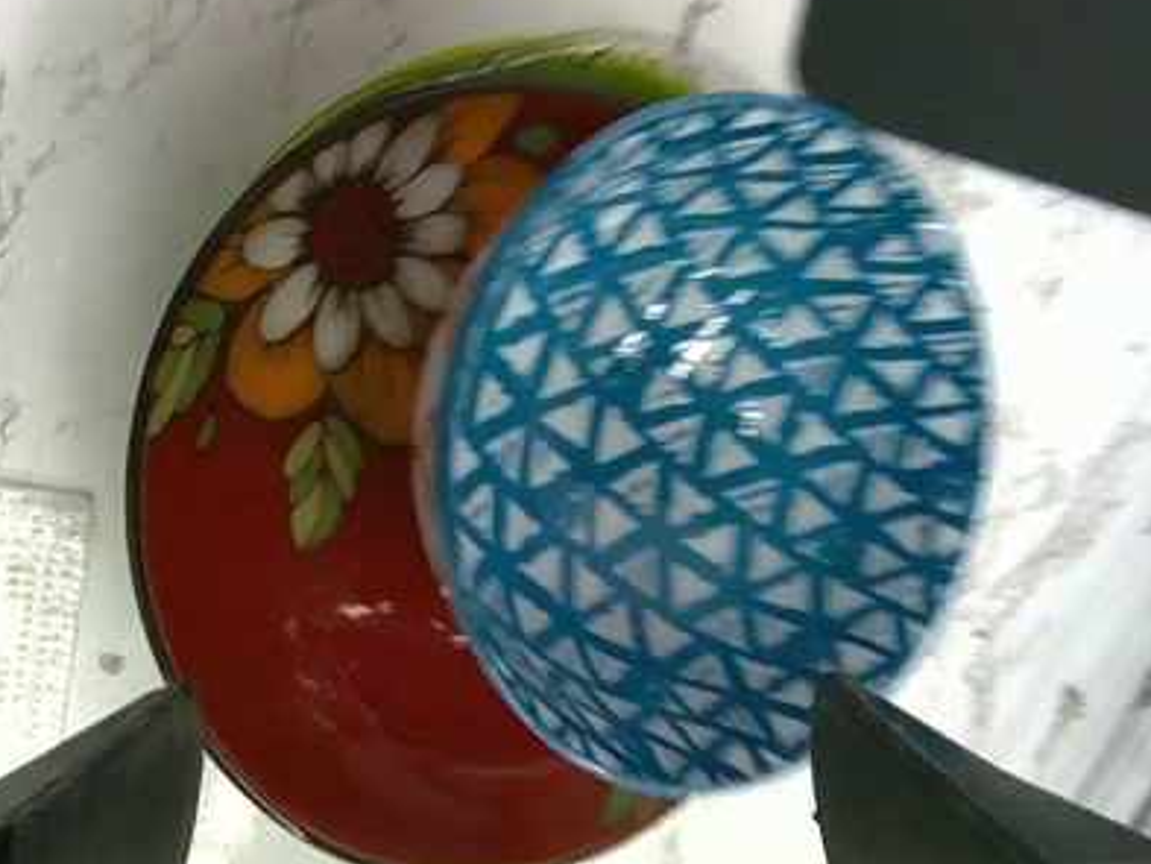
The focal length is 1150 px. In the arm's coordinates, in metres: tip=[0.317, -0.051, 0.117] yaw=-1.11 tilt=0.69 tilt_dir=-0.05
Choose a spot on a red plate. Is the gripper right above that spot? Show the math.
Red plate: at (297, 607)
Spot straight below the gripper: (349, 550)
Offset right in the picture ≈ -0.012 m
Offset up in the picture ≈ -0.009 m
Picture right, in the arm's axes = (cos(yaw), sin(yaw)) = (cos(-1.11), sin(-1.11)) = (0.445, -0.896)
Picture up, in the arm's axes = (-sin(yaw), cos(yaw)) = (0.896, 0.445)
Move = offset right × picture right + offset up × picture up = -0.012 × (0.445, -0.896) + (-0.009) × (0.896, 0.445) = (-0.013, 0.007) m
Target = tip + move = (0.317, -0.051) + (-0.013, 0.007) = (0.304, -0.044) m
Distance to move = √((-0.013)² + 0.007²) = 0.015 m
Lined up (within 0.02 m)? 0.015 < 0.02, so yes
